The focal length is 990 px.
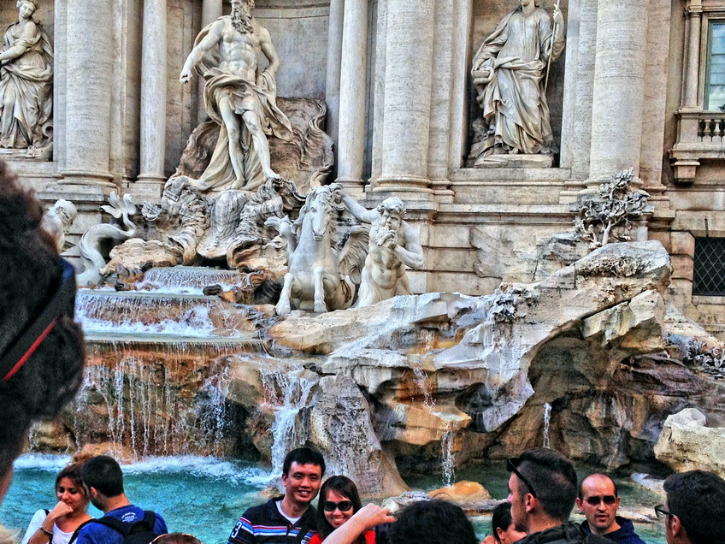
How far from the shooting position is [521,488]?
10.7 feet

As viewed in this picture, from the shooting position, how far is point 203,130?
17.1 m

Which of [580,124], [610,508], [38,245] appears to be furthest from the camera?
[580,124]

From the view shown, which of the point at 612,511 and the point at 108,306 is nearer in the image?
the point at 612,511

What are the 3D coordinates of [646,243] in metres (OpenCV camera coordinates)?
(3.17, -0.31, 11.27)

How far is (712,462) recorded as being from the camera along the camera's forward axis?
380 inches

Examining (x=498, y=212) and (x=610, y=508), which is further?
(x=498, y=212)

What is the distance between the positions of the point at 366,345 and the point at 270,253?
5.29 meters

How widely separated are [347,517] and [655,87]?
13.5 m

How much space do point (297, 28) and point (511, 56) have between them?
430 centimetres

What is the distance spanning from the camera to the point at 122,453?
10.0m

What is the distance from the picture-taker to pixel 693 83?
51.9 feet

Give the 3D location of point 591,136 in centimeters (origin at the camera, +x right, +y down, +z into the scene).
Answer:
(345, -204, 1533)

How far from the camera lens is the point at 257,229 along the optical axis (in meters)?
15.5

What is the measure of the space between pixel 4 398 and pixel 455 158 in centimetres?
1573

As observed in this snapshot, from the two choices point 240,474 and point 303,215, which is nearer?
point 240,474

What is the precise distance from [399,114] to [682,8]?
15.3 feet

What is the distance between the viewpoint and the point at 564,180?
15.6 metres

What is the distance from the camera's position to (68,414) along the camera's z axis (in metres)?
10.2

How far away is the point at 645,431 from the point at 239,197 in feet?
24.7

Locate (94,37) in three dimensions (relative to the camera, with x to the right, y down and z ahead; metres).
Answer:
(-4.51, -3.93, 16.71)

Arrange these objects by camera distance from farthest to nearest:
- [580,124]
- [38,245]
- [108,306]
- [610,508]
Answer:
1. [580,124]
2. [108,306]
3. [610,508]
4. [38,245]

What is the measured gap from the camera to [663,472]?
1085 centimetres
